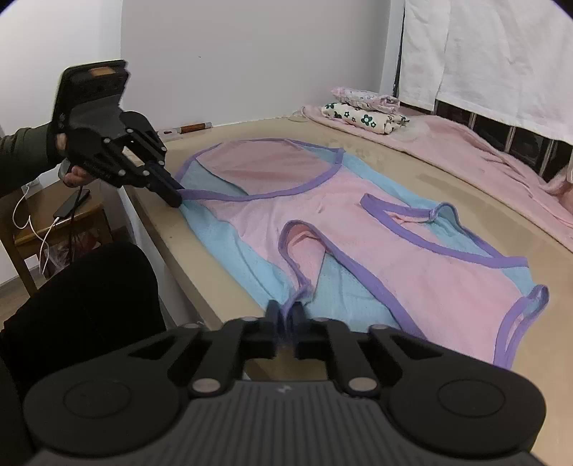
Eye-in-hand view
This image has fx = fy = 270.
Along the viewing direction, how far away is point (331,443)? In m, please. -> 0.037 m
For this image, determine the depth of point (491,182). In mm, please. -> 421 mm
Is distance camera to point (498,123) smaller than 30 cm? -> no
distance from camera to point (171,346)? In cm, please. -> 7.6 cm
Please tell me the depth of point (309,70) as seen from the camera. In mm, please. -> 630 mm
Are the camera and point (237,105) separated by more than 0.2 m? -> yes
